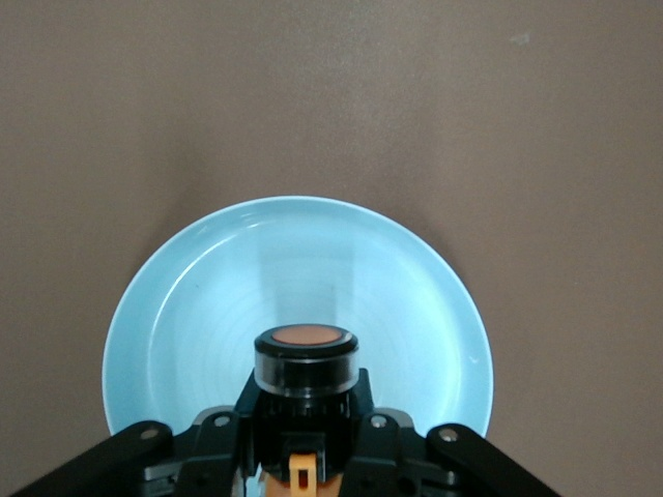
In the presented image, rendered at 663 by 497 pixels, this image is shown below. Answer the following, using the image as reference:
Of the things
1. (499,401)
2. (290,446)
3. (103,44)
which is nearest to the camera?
(290,446)

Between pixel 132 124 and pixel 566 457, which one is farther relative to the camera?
pixel 566 457

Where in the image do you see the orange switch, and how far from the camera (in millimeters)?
(308, 357), 118 millimeters

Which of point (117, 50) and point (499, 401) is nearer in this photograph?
point (117, 50)

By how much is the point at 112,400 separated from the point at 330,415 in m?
0.129

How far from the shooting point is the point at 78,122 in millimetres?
194

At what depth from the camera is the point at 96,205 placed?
0.199 metres

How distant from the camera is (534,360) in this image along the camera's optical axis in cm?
21.0

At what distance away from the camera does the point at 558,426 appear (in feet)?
0.705

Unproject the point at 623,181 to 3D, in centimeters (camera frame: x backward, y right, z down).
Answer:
(-19.9, 14.4, -3.6)

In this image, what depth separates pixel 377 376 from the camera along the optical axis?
20.4 centimetres

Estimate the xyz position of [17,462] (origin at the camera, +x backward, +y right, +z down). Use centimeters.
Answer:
(-21.5, -17.1, 11.3)

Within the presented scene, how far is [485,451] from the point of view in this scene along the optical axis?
0.335ft

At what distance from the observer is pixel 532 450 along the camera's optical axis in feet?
0.711

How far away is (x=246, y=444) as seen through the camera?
4.77 inches

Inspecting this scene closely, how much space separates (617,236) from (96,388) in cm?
28.2

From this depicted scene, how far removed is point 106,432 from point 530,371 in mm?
229

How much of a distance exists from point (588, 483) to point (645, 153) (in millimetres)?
178
